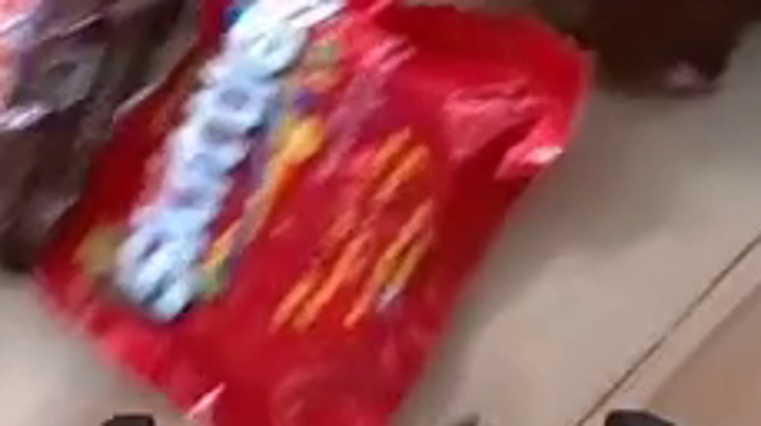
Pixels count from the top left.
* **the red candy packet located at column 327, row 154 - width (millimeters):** 58
